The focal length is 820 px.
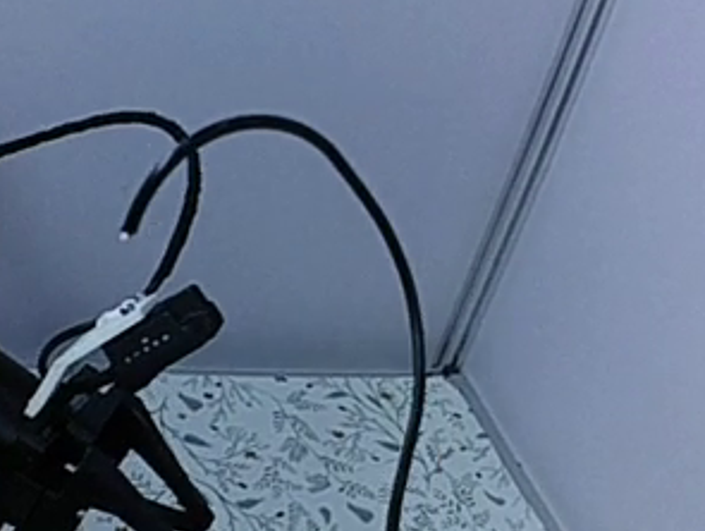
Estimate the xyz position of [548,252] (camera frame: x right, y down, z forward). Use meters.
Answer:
(0.233, -0.015, 0.951)

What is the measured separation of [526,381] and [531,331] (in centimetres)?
6.2

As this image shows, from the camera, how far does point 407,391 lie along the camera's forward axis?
1.019m

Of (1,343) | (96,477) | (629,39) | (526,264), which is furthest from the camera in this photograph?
(526,264)

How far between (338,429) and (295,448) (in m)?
0.067

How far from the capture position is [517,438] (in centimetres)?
98.0

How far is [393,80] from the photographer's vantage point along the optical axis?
0.876 meters

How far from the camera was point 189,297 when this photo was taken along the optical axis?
35.0 centimetres

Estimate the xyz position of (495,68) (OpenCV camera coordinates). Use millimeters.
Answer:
(164, -226, 908)

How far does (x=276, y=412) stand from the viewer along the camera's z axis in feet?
3.018

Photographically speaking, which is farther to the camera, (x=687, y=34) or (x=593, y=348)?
(x=593, y=348)

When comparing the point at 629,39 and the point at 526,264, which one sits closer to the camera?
the point at 629,39

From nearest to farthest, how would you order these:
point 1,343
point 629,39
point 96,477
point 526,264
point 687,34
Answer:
point 96,477, point 687,34, point 629,39, point 1,343, point 526,264

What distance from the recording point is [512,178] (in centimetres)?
99.6

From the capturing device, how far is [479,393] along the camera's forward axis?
105.6cm

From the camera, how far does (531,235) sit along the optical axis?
98.3 cm

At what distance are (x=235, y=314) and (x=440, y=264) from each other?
10.62 inches

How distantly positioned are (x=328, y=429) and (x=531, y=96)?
1.503ft

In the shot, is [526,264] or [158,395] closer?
[158,395]

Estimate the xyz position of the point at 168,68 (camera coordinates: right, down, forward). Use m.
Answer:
(-0.186, -0.197, 0.791)

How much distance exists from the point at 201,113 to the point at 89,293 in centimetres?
24.8

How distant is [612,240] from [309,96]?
1.187 ft

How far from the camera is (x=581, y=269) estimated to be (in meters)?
0.894
